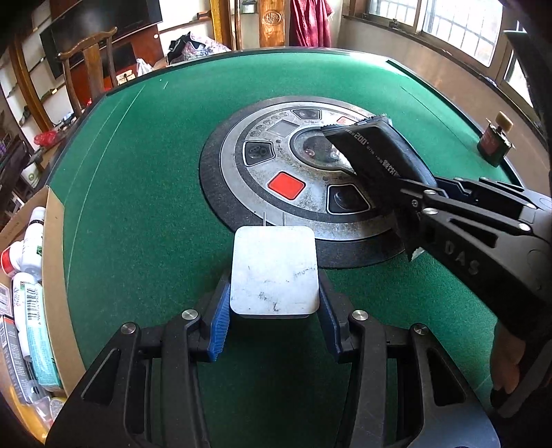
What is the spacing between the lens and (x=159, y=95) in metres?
0.29

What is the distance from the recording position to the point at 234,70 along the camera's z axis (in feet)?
1.06

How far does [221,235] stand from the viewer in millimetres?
147

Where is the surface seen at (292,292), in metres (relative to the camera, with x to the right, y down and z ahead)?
(0.009, 0.033, 0.102)

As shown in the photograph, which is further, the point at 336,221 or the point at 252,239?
the point at 336,221

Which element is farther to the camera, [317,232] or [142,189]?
[142,189]

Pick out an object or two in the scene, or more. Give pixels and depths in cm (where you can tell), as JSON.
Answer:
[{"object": "white square plug adapter", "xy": [274, 271], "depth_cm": 10.7}, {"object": "cardboard box", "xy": [52, 276]}, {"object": "packet", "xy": [376, 155], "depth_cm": 14.1}, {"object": "green felt table", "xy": [138, 172], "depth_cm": 18.4}]

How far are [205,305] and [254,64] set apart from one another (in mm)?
443

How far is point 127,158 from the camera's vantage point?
199mm

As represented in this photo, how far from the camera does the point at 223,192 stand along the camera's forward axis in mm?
165

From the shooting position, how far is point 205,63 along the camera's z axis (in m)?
0.37

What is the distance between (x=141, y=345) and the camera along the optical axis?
0.06 m

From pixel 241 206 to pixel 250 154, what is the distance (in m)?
0.06

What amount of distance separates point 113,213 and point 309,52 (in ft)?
1.80

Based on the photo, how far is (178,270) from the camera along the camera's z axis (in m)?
0.13

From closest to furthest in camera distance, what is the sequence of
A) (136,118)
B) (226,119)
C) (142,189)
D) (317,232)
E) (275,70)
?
(317,232), (142,189), (226,119), (136,118), (275,70)

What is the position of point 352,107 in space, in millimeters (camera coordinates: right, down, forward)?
(105, -157, 239)

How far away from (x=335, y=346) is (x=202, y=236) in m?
0.11
